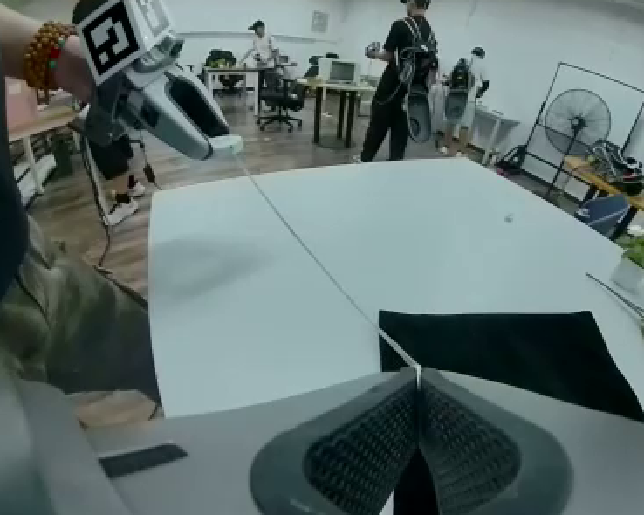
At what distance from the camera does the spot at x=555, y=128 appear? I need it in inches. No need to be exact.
85 in
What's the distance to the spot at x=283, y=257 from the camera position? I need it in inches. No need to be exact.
16 in
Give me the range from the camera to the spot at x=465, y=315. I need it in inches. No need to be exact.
12 in
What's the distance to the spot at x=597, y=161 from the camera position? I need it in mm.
1130 mm
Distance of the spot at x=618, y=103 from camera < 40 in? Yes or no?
No
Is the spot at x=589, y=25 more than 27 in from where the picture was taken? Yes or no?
Yes
